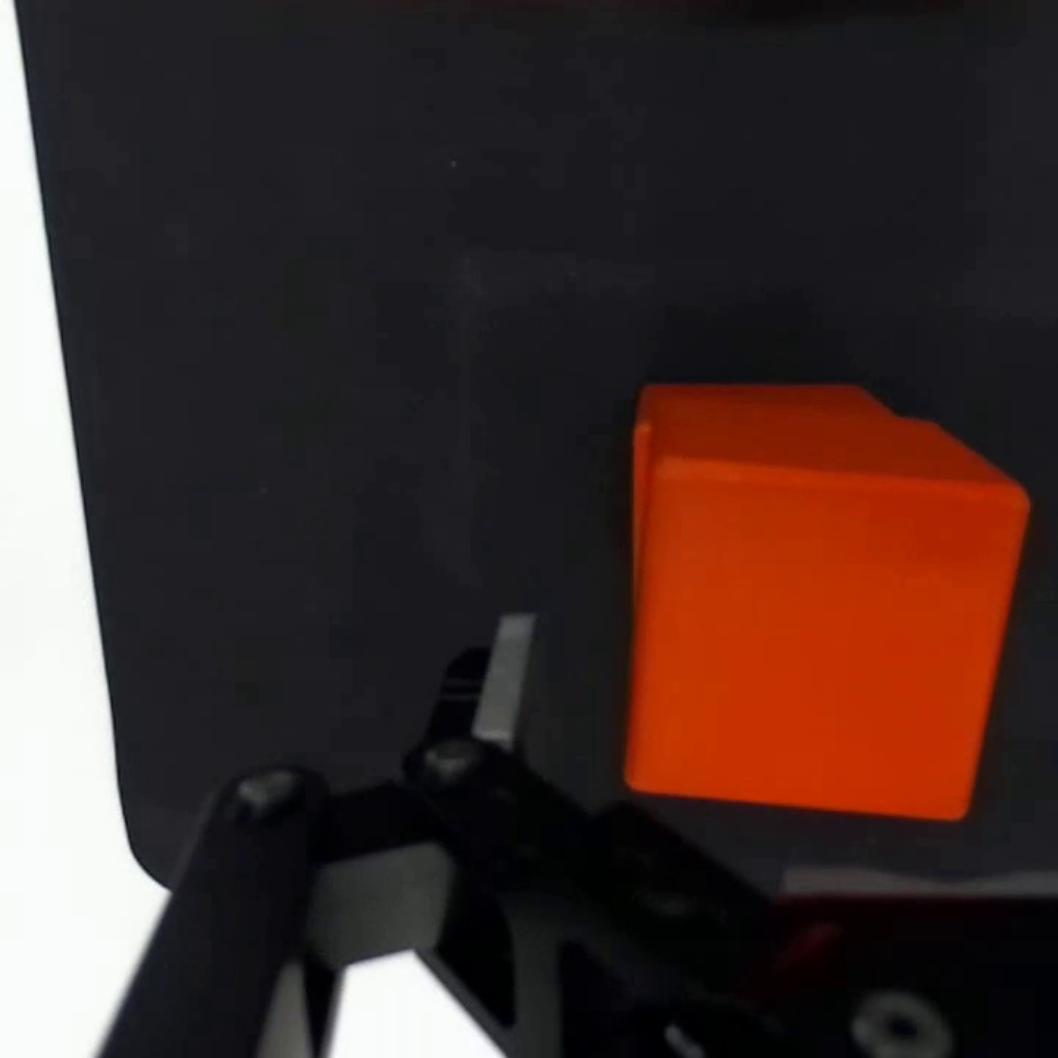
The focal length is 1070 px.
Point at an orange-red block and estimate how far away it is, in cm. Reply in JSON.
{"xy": [828, 519], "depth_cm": 14.6}
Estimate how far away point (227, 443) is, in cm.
26.2
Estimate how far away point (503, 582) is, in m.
0.270
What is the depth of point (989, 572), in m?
0.147
